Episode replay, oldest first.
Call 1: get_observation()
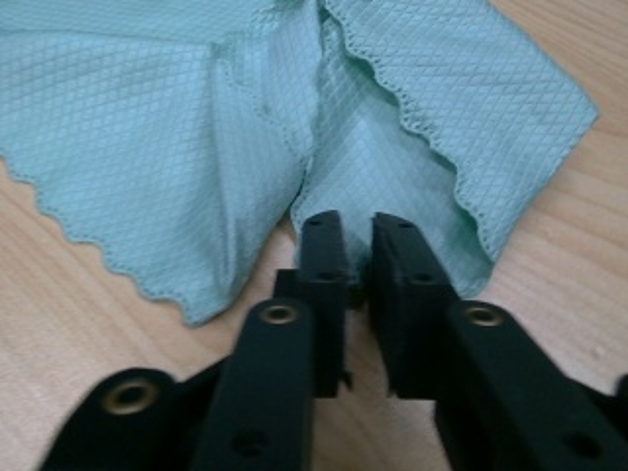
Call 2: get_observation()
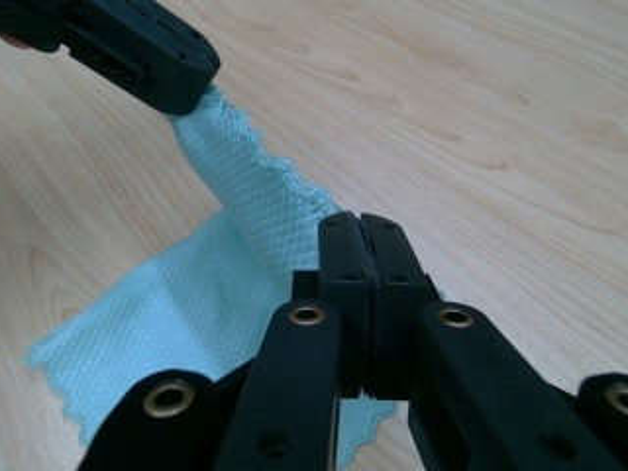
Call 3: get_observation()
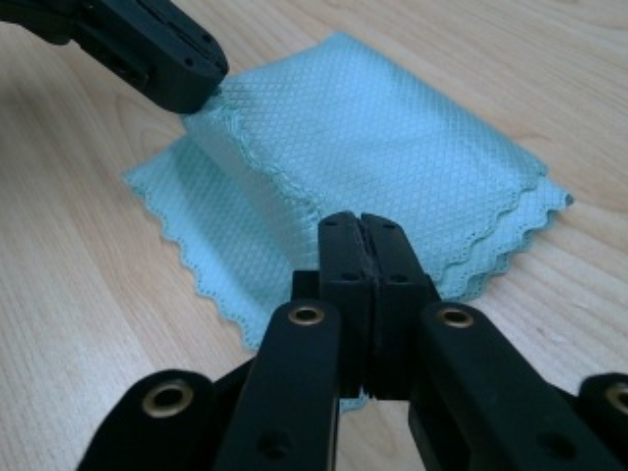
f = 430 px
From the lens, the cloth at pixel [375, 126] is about 16.9 centimeters away.
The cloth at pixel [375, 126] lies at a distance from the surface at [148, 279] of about 10.5 centimeters.
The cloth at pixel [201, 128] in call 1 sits 11.7 centimeters from the camera.
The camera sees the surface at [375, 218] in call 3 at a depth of 9.9 centimeters.
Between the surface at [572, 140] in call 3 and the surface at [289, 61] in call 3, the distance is 12.6 centimeters.
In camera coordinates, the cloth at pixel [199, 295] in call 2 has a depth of 20.6 centimeters.
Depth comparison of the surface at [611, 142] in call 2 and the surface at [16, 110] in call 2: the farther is the surface at [16, 110] in call 2.
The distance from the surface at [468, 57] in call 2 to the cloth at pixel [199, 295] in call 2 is 24.6 centimeters.
